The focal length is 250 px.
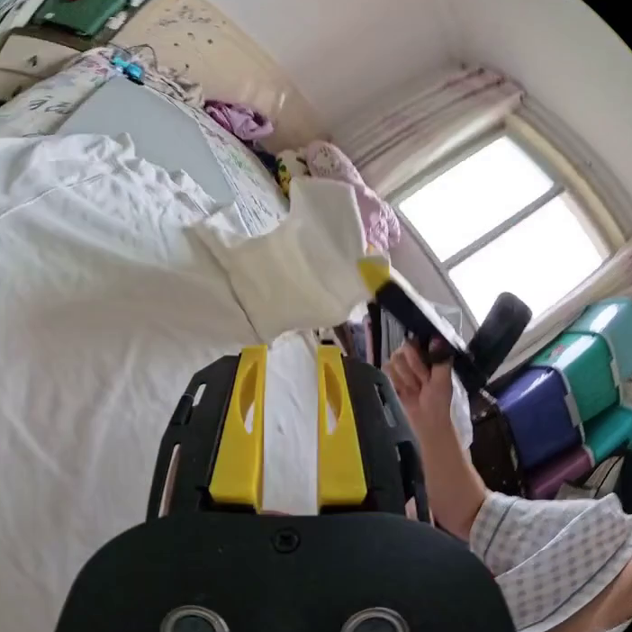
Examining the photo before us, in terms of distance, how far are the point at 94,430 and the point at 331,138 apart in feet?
9.024

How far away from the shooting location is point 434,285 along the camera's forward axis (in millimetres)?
1676

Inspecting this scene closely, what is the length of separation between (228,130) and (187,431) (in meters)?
1.889

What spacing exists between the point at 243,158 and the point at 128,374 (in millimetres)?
1397

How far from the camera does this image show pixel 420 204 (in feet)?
6.527

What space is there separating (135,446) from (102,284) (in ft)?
0.483

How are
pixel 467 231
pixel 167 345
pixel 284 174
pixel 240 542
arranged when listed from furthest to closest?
pixel 467 231 → pixel 284 174 → pixel 167 345 → pixel 240 542

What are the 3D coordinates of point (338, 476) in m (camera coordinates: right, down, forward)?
(0.007, 0.045, 0.062)

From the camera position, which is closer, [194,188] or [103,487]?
[103,487]

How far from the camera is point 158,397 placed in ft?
0.539

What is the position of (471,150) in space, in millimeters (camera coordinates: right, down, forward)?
(1414, -1502, 1779)

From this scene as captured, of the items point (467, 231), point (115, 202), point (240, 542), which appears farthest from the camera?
point (467, 231)

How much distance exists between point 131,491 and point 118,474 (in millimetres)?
14

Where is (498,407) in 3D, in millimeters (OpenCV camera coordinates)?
(825, 381, 920)

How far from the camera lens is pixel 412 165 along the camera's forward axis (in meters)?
1.745

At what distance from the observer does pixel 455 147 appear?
1768mm

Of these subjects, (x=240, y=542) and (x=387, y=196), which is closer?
(x=240, y=542)

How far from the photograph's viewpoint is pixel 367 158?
1895 millimetres

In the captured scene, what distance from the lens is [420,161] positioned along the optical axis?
5.744ft

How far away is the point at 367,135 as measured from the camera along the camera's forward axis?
1.881 m

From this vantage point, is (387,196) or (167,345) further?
(387,196)

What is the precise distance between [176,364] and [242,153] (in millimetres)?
1455

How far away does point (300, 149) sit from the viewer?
1.579 m
